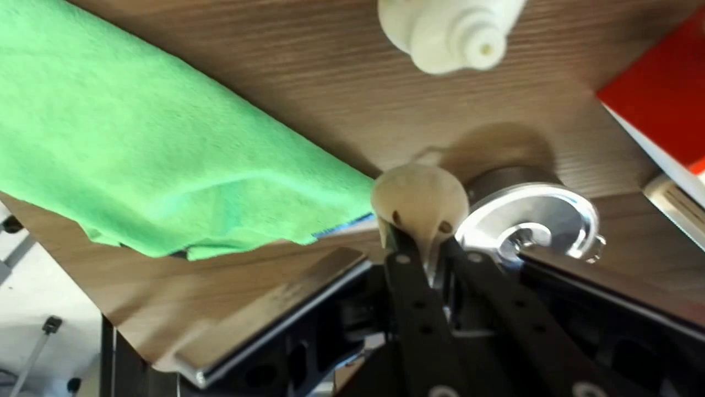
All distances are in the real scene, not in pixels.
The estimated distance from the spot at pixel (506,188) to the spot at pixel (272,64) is 16.6 centimeters.
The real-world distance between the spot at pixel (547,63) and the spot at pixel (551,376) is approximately 21.0 centimeters.
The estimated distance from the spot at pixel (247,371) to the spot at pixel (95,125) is 23.0 centimeters.
